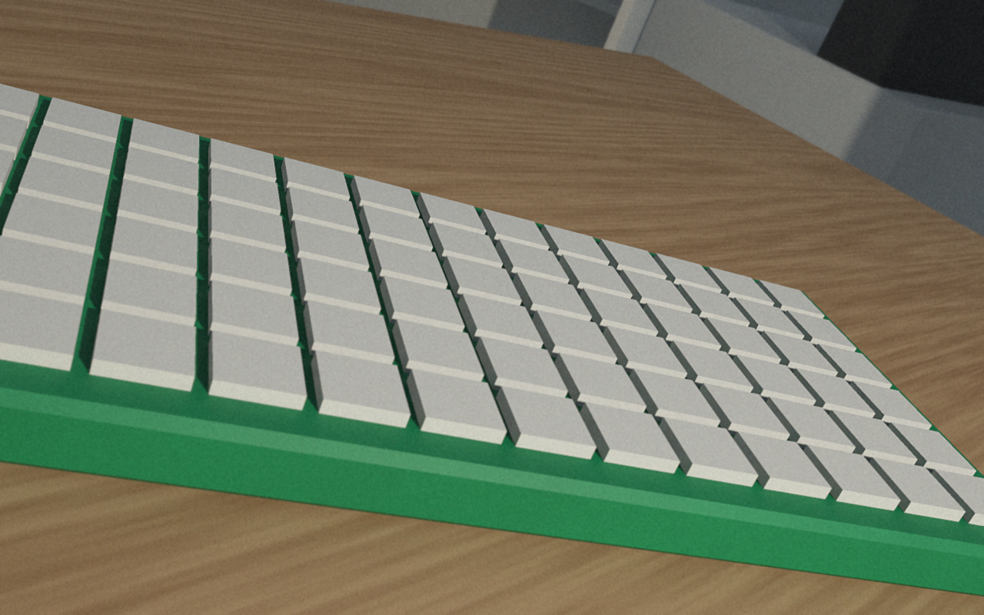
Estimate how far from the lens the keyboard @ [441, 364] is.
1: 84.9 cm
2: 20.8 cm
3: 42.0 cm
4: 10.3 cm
2
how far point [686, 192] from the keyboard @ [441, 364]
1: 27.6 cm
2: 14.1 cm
1
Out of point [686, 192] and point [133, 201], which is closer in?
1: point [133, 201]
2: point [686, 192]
1
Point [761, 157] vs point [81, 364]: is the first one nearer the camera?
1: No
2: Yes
1
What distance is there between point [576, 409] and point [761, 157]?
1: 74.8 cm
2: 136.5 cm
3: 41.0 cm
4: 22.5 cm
3
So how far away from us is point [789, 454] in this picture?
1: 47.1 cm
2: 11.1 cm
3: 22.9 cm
3
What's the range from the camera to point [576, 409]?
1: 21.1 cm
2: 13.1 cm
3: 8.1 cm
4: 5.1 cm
1
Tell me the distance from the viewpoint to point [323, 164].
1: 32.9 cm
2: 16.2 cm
1
